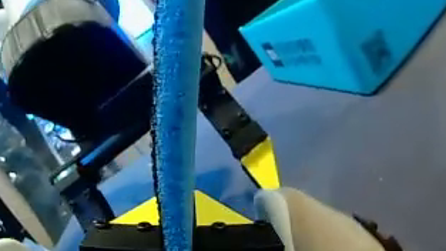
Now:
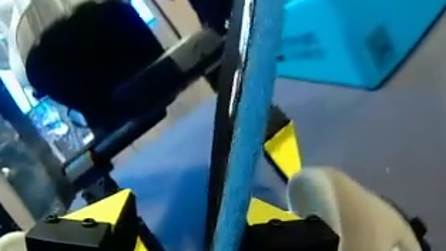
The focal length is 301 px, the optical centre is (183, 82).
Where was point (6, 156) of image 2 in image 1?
[13, 161]
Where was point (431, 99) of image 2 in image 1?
[426, 105]
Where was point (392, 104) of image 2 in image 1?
[387, 111]
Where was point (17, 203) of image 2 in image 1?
[24, 207]
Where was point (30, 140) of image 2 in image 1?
[36, 146]
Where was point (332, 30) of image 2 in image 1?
[327, 36]
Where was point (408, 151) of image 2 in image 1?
[400, 161]
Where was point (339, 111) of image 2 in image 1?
[335, 118]
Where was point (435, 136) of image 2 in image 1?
[429, 145]
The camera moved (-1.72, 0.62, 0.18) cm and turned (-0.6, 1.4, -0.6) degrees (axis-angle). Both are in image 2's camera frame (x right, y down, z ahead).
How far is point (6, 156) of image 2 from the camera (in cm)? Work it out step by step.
In image 1: (13, 161)
Lens distortion: too large to triangulate
Depth by eye ~ 218.7 cm
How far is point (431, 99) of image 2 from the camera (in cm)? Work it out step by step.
In image 1: (426, 105)
Lens distortion: too large to triangulate
Depth by eye ~ 22.6 cm
